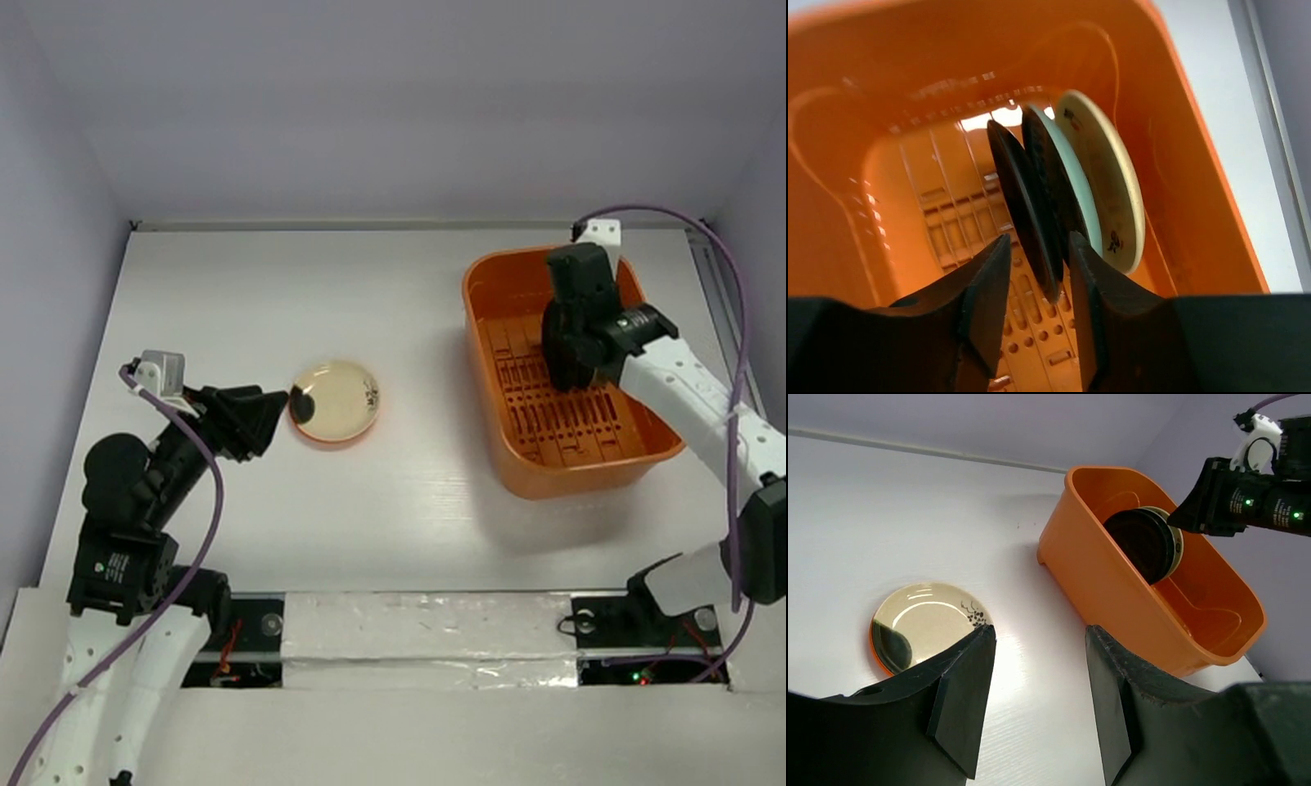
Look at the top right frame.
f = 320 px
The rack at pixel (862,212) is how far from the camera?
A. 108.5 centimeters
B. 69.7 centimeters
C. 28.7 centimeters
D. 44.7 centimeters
C.
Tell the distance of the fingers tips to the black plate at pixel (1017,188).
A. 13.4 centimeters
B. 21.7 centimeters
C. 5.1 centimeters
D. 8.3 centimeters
C.
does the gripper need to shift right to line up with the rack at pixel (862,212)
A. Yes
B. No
B.
